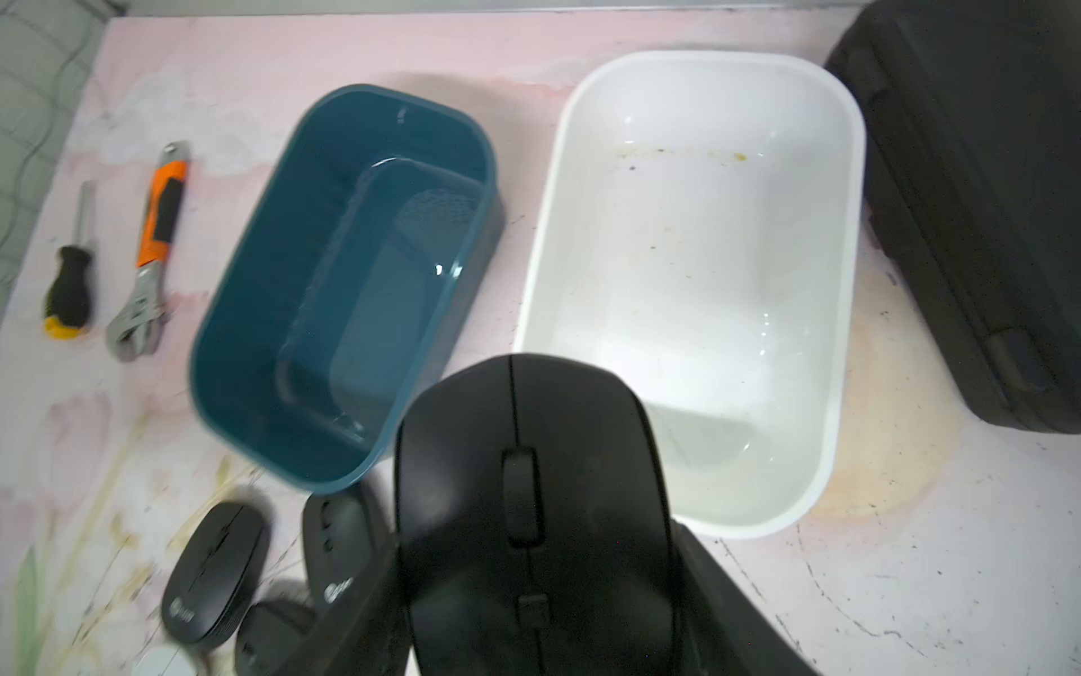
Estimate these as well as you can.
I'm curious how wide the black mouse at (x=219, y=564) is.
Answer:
roughly 6.0 cm
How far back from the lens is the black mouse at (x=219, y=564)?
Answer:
roughly 27.4 cm
